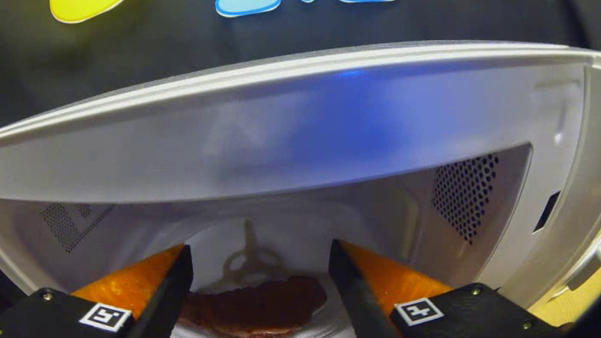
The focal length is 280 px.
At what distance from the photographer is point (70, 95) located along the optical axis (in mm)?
393

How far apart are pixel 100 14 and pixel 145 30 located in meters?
0.118

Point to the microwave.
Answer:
[303, 127]

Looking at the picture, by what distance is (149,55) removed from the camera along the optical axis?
39.5 centimetres

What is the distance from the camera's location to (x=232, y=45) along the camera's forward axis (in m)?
0.408

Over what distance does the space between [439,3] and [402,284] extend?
0.553 metres

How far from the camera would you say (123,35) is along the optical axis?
370mm

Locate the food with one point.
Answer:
[257,310]

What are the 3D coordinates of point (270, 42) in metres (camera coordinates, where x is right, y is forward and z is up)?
(-0.044, 0.414, 0.238)

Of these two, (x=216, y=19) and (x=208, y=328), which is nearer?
(x=208, y=328)

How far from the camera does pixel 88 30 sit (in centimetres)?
34.9

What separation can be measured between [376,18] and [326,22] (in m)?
0.093

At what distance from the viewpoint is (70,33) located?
0.341 meters

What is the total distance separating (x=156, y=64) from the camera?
0.404 meters

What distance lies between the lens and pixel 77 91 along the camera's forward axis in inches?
15.51

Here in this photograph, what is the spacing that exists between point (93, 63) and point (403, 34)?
586mm

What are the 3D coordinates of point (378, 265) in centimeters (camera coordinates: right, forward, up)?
(4.1, 13.0, -5.6)
